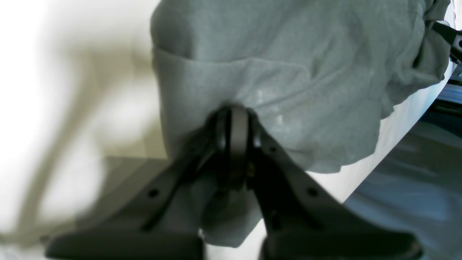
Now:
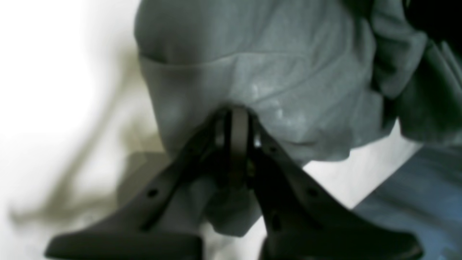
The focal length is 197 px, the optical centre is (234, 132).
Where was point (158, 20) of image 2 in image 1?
[180, 18]
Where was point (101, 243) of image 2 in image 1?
on the gripper
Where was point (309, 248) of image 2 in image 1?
on the gripper
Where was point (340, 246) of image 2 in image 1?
on the gripper
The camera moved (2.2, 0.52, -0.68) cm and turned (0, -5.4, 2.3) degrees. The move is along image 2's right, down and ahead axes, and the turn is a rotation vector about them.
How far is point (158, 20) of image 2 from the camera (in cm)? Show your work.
Same point in image 1: (180, 18)
Lens distortion: small
Corrected for the turn = (180, 18) rotated by (0, 5.4, -2.3) degrees = (195, 22)
Disparity in x = 195 - 158 = 37 px
Pixels from centre = 195 - 234 = -39 px
Depth = (focal length * move right - pixels from centre * move ahead) / disparity = (197 * 2.2 - (-39) * (-0.68)) / 37 = (433.4 - 26.52) / 37 = 406.88 / 37 = 11.0 cm
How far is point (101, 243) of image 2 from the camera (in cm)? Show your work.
Same point in image 1: it moves with the camera, so can't triangulate
Depth by eye ~ 4.0 cm
